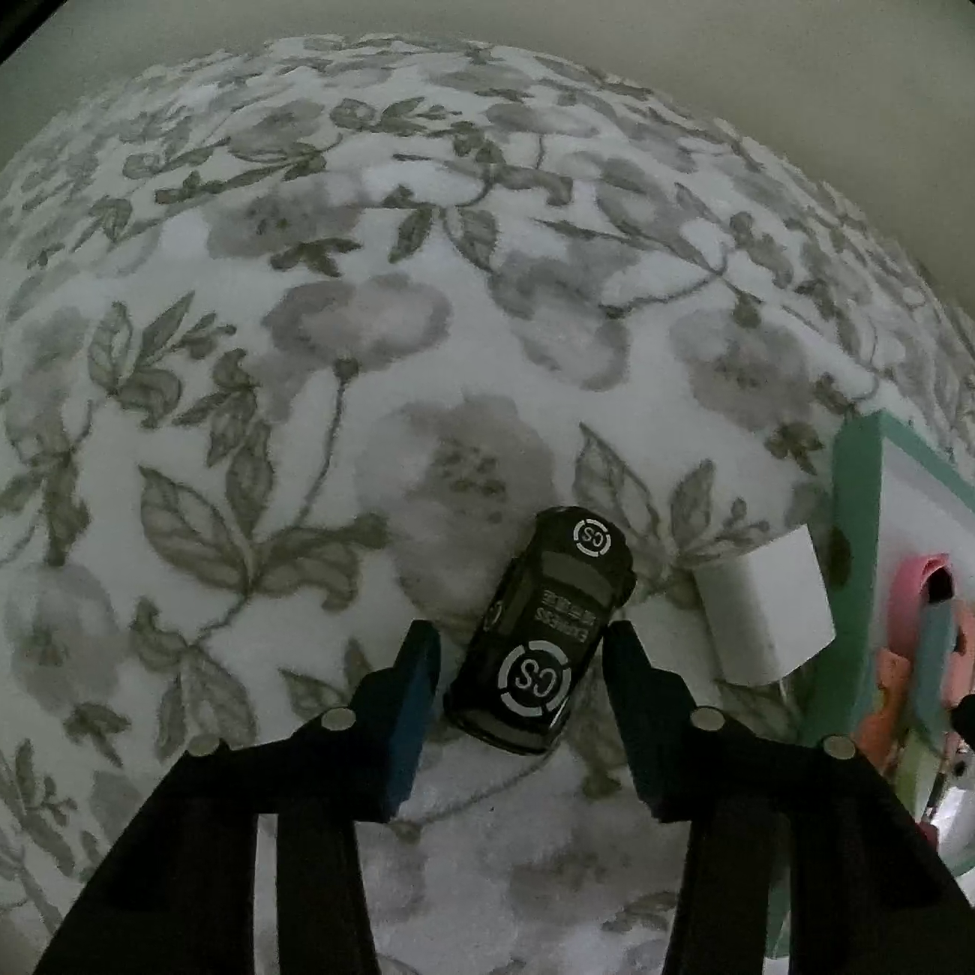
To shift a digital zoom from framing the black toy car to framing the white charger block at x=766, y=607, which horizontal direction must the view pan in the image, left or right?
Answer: Right
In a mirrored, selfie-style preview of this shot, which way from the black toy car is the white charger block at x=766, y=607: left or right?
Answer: Left
